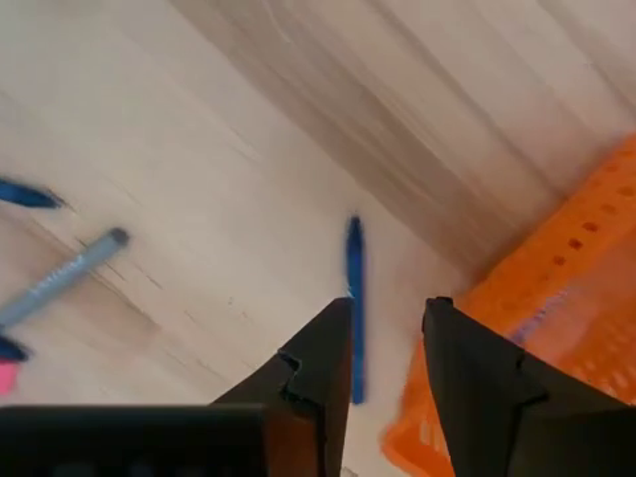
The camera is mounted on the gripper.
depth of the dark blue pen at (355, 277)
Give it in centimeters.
~18.1 cm

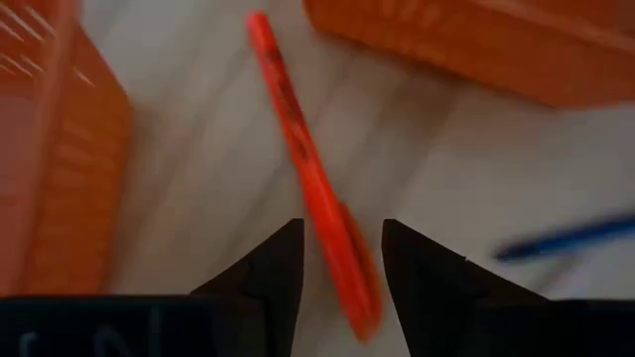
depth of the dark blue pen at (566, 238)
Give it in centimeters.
~13.4 cm

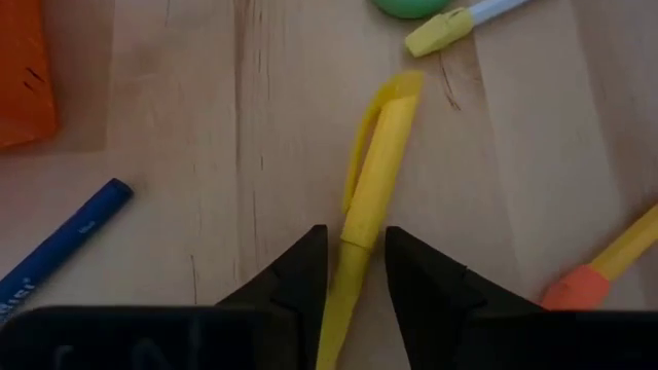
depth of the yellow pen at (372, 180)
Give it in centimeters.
~9.2 cm

